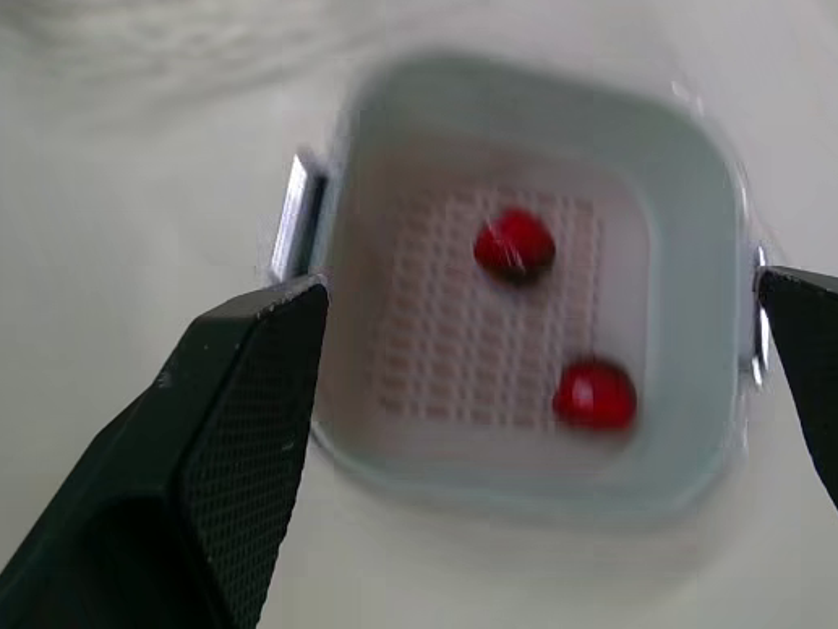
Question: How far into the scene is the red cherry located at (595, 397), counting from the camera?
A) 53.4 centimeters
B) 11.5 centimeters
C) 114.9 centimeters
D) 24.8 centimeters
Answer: D

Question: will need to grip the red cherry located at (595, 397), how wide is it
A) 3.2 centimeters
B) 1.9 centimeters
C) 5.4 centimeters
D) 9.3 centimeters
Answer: A

